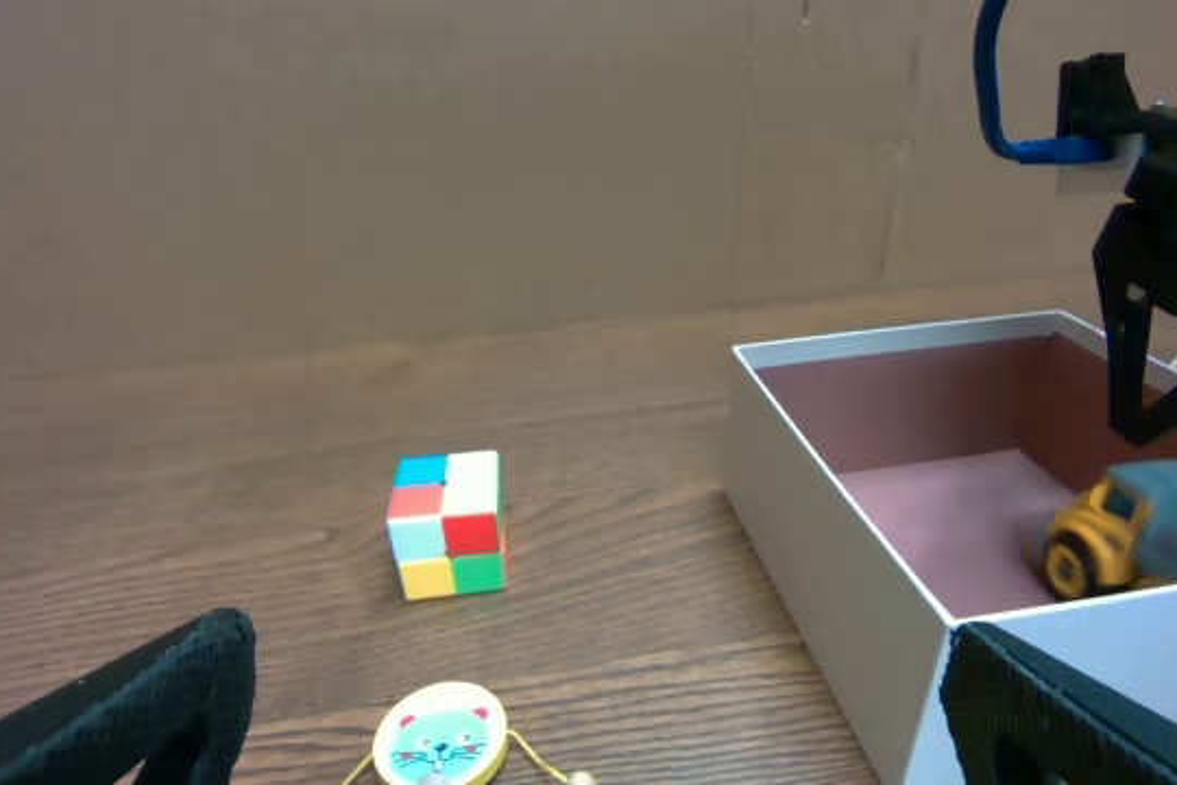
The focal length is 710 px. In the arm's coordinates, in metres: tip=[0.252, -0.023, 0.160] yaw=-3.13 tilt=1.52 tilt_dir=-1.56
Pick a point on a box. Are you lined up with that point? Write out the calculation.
Box: pixel (923, 435)
Spot straight below the gripper: below the picture
Error right in the picture ≈ 0.182 m
Error up in the picture ≈ 0.282 m
Picture right, in the arm's axes = (cos(yaw), sin(yaw)) = (cos(-3.13), sin(-3.13)) = (-1.000, -0.012)
Picture up, in the arm's axes = (-sin(yaw), cos(yaw)) = (0.012, -1.000)
Move = error right * picture right + error up * picture up = 0.182 * (-1.000, -0.012) + 0.282 * (0.012, -1.000) = (-0.179, -0.284) m
New position = tip + move = (0.252, -0.023) + (-0.179, -0.284) = (0.073, -0.307) m
Length of the move = sqrt((-0.179)^2 + (-0.284)^2) = 0.336 m
Lined up (within 0.02 m)? 0.336 >= 0.02, so no
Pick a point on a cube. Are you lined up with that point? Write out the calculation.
Cube: pixel (443, 502)
Spot straight below the gripper: below the picture
Error right in the picture ≈ -0.076 m
Error up in the picture ≈ 0.191 m
Picture right, in the arm's axes = (cos(yaw), sin(yaw)) = (cos(-3.13), sin(-3.13)) = (-1.000, -0.012)
Picture up, in the arm's axes = (-sin(yaw), cos(yaw)) = (0.012, -1.000)
Move = error right * picture right + error up * picture up = -0.076 * (-1.000, -0.012) + 0.191 * (0.012, -1.000) = (0.078, -0.190) m
New position = tip + move = (0.252, -0.023) + (0.078, -0.190) = (0.330, -0.213) m
Length of the move = sqrt(0.078^2 + (-0.190)^2) = 0.205 m
Lined up (within 0.02 m)? 0.205 >= 0.02, so no
